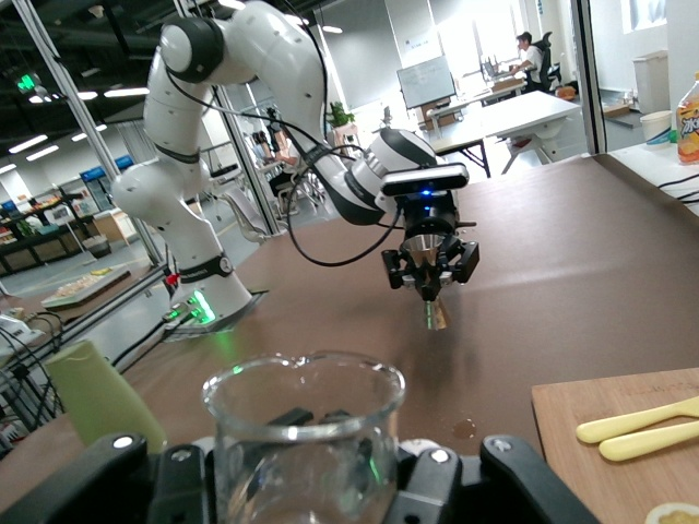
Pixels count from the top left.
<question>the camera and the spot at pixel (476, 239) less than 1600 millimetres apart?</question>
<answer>yep</answer>
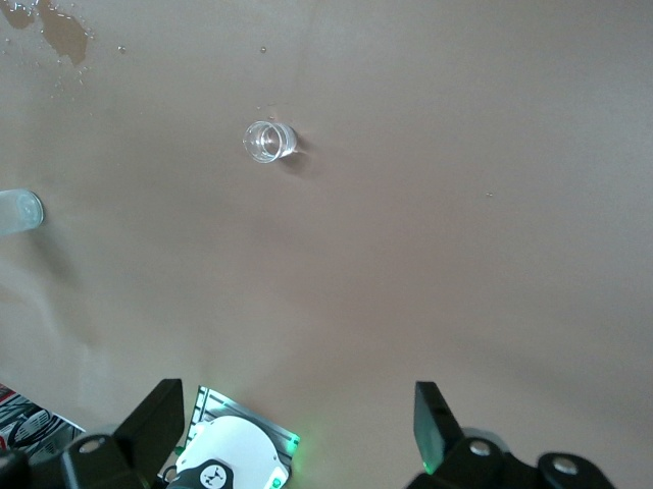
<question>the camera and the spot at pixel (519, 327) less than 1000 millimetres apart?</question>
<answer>yep</answer>
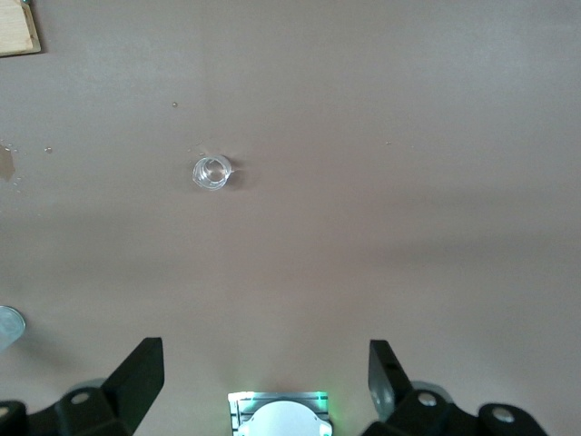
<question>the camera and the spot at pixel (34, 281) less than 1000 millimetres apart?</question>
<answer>yep</answer>
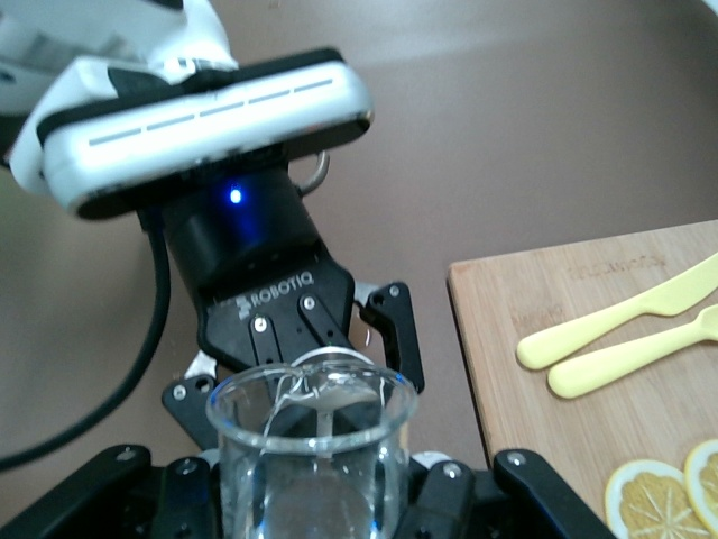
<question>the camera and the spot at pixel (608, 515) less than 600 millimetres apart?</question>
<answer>yep</answer>
